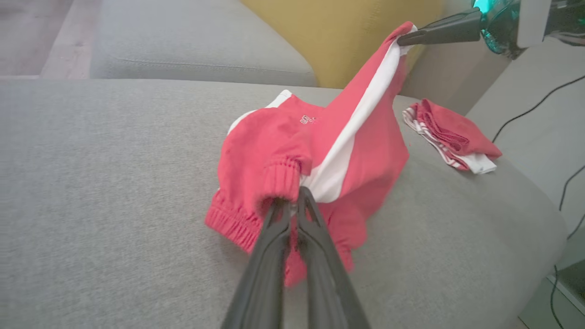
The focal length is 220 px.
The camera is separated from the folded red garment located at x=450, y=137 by 39 cm.
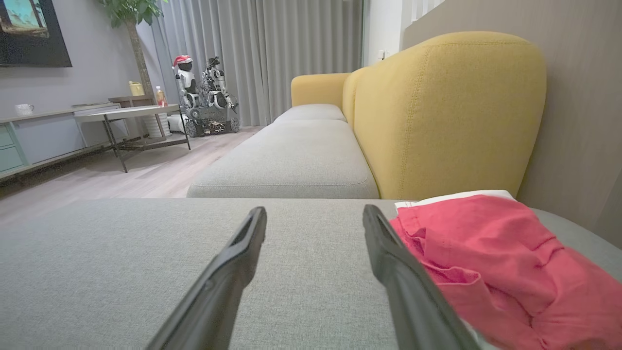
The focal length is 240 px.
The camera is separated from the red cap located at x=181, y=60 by 329 cm.
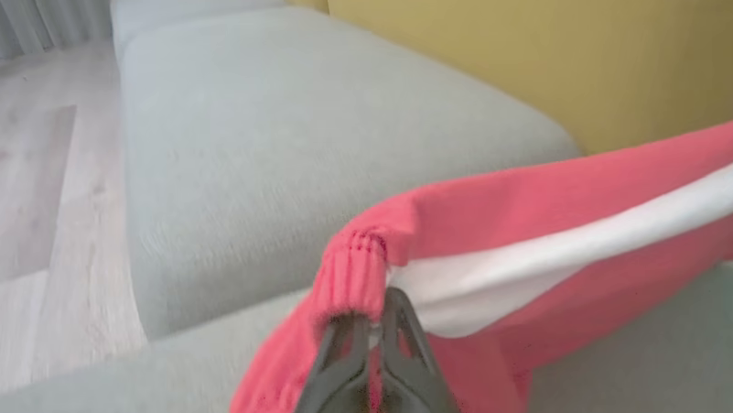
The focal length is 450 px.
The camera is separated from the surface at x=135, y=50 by 109 cm.
